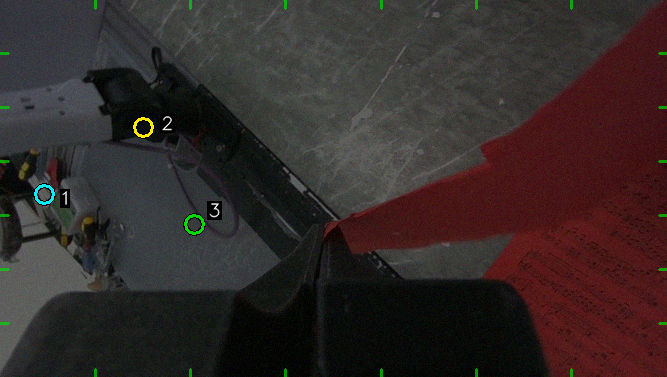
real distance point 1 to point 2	66.0 cm
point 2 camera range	43.8 cm
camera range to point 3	59.4 cm
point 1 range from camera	85.9 cm
